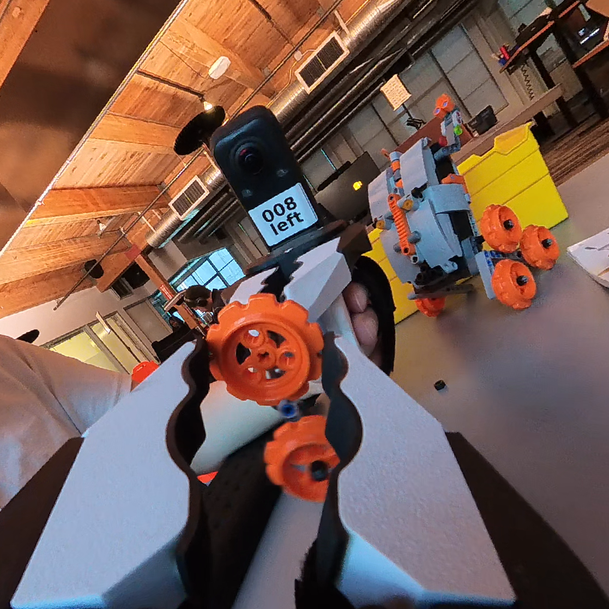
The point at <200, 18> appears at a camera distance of 4973 mm.
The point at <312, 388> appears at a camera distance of 269 mm.
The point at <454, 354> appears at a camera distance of 359 mm.
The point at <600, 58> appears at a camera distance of 4241 mm.
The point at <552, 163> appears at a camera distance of 4584 mm.
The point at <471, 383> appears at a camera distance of 298 mm.
